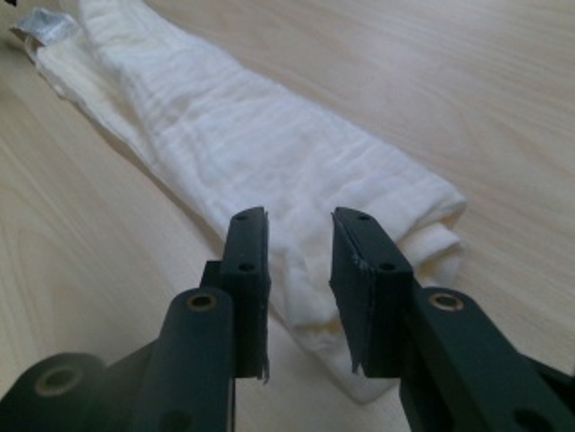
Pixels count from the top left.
**Question:** Please determine whether the point at (466, 184) is closer to the camera than the point at (521, 269). (yes/no)
**Answer:** No

**Question:** Please determine whether the point at (374, 193) is closer to the camera than the point at (193, 166). (yes/no)
**Answer:** Yes

**Question:** Please determine whether the point at (486, 198) is closer to the camera than the point at (335, 377). (yes/no)
**Answer:** No

